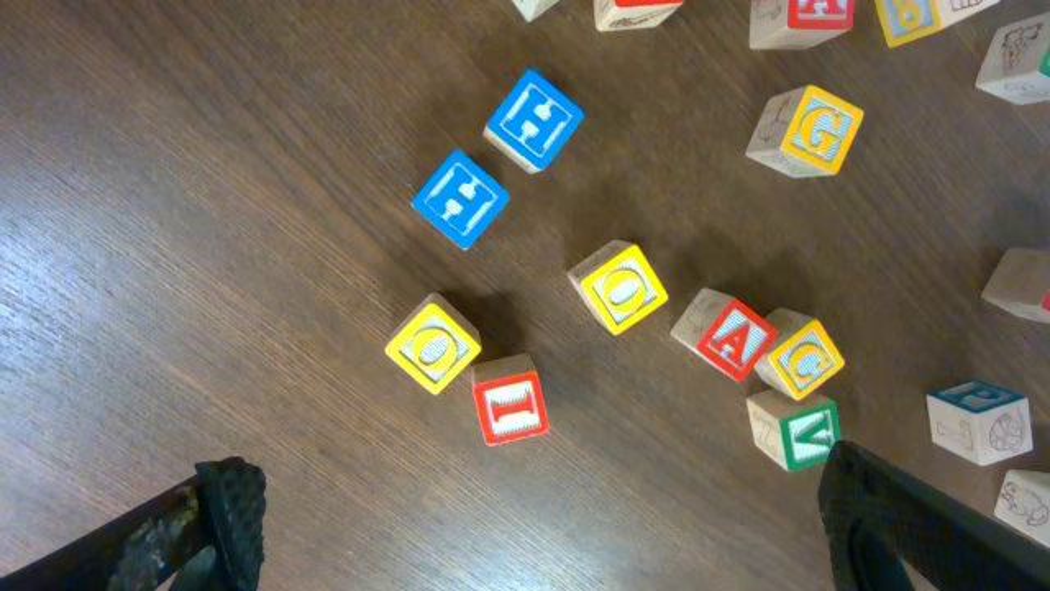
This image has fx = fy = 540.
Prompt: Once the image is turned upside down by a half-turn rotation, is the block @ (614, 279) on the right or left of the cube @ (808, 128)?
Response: right

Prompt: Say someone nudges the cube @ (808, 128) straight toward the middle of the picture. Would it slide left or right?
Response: left

